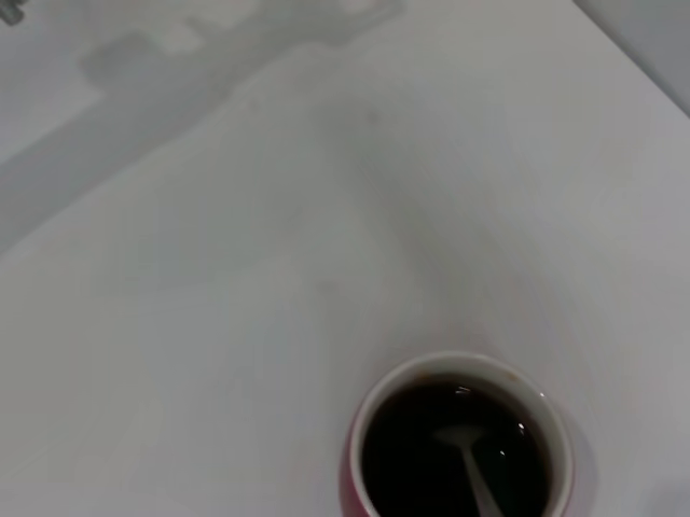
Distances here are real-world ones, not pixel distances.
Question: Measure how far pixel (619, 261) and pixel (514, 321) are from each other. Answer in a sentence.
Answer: The real-world distance between pixel (619, 261) and pixel (514, 321) is approximately 71 millimeters.

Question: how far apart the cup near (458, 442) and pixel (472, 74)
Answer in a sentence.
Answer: The real-world distance between the cup near (458, 442) and pixel (472, 74) is approximately 252 millimeters.

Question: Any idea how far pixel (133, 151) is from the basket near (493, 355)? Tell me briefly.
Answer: The camera can't see the basket from here.

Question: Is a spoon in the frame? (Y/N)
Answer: Y

